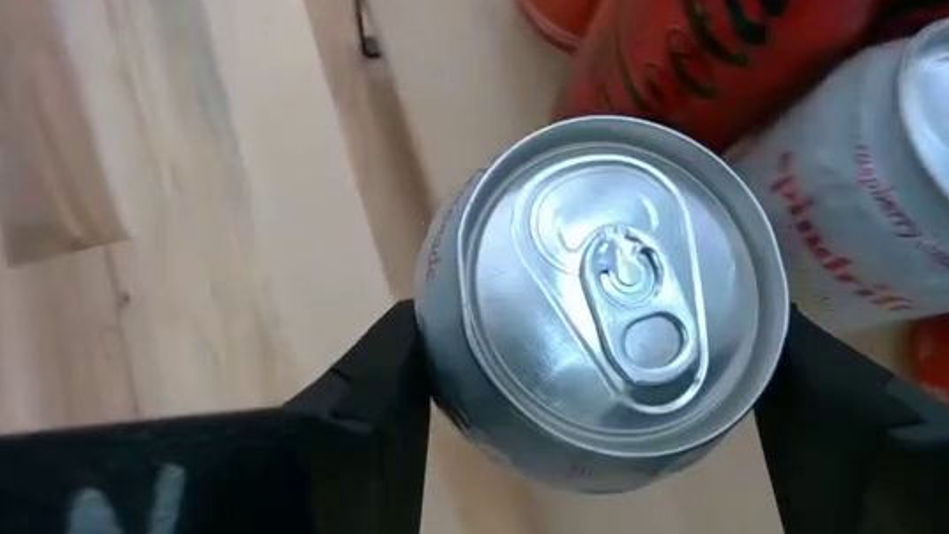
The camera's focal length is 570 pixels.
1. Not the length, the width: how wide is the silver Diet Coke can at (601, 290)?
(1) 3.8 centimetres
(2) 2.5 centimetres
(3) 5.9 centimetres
3
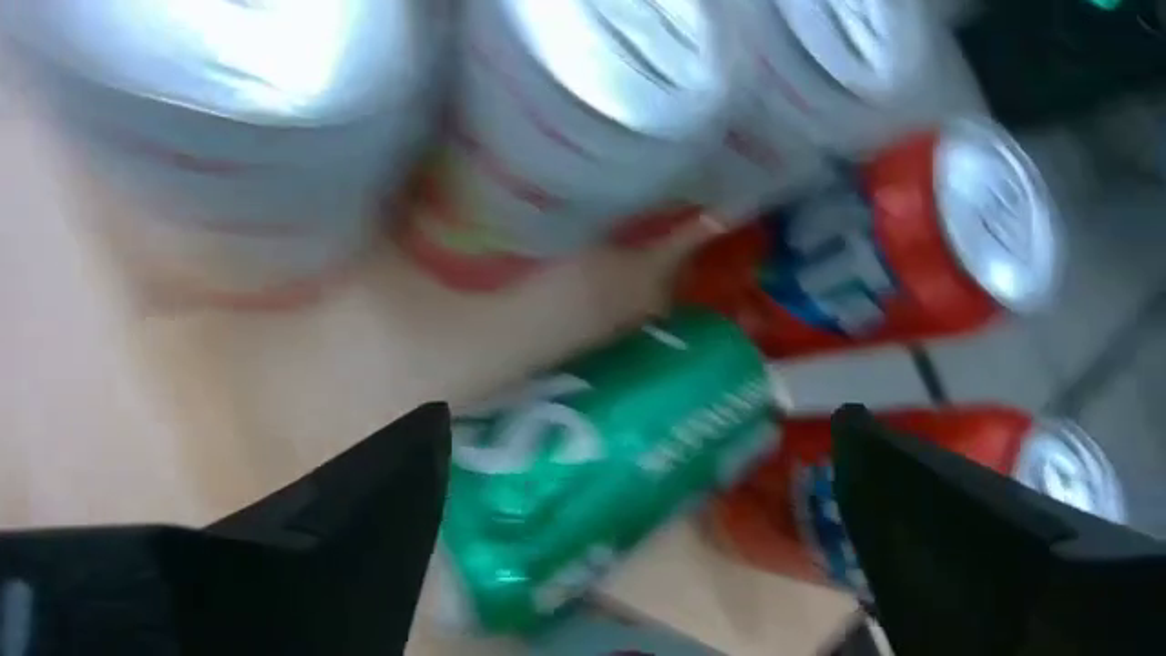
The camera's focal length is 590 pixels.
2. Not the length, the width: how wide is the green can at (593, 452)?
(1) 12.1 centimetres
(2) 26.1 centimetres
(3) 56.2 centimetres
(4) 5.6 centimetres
4
